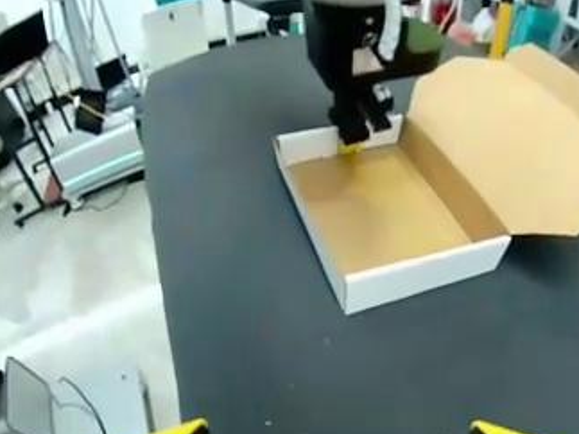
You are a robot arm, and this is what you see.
The point at (303, 348) appears at a camera distance of 253 millimetres.
The point at (524, 130) appears at a camera distance of 301 millimetres.
The point at (34, 352) appears at a camera distance of 1104 millimetres.
The point at (167, 86) appears at a camera distance of 644 millimetres.
